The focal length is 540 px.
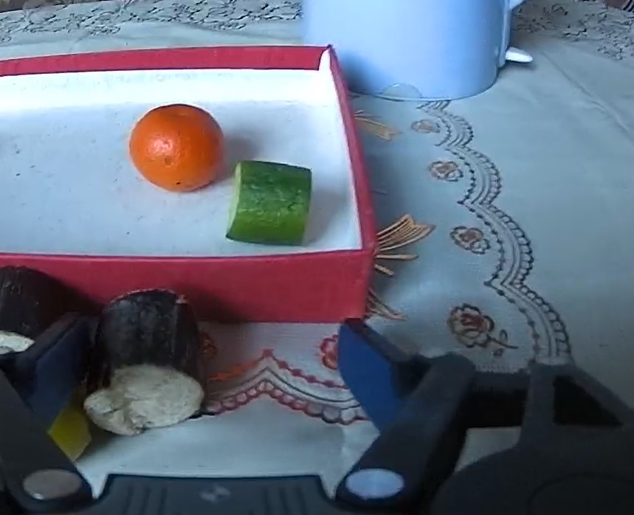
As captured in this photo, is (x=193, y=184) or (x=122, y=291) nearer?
(x=122, y=291)

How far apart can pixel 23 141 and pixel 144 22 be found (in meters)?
0.244

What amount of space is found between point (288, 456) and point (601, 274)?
0.504 ft

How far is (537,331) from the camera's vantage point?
19.3 cm

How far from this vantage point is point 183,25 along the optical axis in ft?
1.533

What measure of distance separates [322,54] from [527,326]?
0.666 ft

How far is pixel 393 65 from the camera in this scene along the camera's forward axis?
0.341m

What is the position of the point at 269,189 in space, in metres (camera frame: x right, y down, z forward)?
(-0.018, -0.026, 0.205)

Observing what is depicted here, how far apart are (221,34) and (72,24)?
18.5cm

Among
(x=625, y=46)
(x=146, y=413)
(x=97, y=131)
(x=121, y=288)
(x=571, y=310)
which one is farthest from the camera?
(x=625, y=46)

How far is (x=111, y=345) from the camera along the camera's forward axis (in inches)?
5.60

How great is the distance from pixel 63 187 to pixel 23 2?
2.853 ft

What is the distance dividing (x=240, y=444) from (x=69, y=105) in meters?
0.264

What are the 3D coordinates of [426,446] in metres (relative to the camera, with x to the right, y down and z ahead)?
(0.015, 0.026, 0.071)

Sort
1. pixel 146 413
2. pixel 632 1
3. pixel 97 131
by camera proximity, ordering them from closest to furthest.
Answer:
pixel 146 413, pixel 97 131, pixel 632 1

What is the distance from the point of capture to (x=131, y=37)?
0.437 meters

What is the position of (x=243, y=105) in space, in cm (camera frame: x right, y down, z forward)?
(-4.3, -9.2, 32.1)

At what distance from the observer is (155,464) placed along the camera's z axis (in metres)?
0.148

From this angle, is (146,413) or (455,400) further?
(146,413)

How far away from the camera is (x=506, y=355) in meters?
0.184

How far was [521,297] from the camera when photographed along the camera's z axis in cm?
20.7

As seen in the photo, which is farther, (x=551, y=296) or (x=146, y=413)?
(x=551, y=296)

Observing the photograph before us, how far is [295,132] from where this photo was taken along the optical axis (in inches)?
11.72
